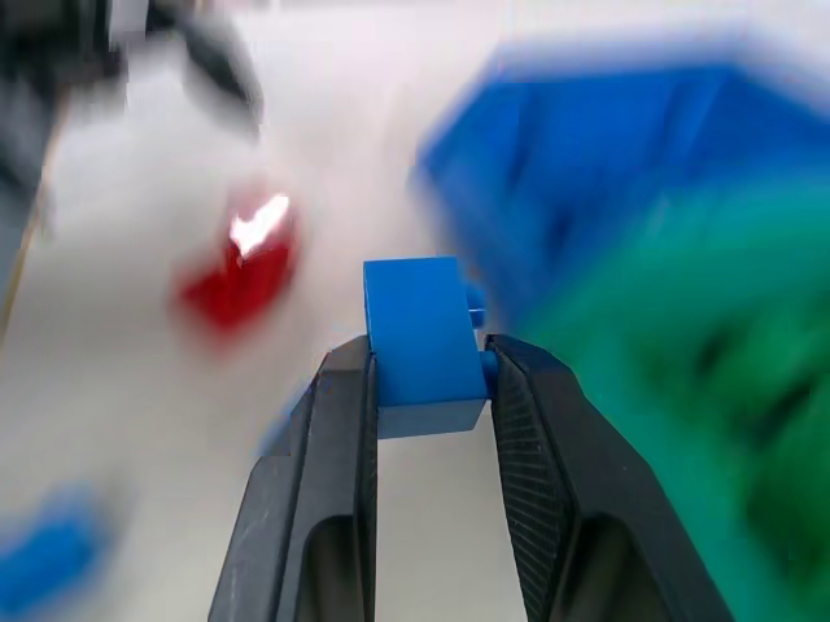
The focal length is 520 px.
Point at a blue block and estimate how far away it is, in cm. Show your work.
Location: (419, 324)
Edge pixels: (415, 259), (435, 433)
Size in pixels = sqrt((435 - 415)^2 + (433 - 259)^2) = 175 px
Physical size: about 3.5 cm
Distance = focal length * physical size / size in pixels = 520 * 3.5 / 175 = 10.4 cm
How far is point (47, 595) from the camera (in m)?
0.146
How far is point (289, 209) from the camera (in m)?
0.285
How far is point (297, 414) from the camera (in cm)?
7.0
